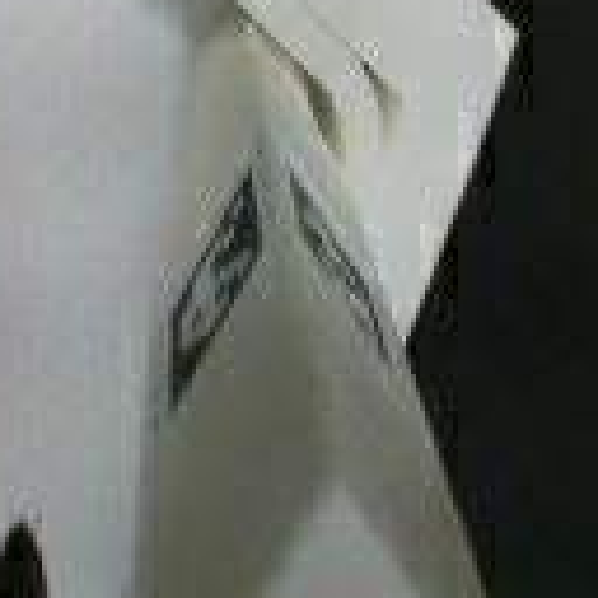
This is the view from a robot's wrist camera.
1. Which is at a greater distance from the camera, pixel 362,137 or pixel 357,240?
Pixel 362,137.
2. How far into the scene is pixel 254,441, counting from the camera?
Estimated at 82 mm.
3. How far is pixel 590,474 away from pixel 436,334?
It comes to 61 mm.
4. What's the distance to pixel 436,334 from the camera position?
It's 217 mm away.
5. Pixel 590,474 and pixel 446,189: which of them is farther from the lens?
Pixel 590,474, I'd say.
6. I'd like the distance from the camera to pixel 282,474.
Somewhere near 74 mm.
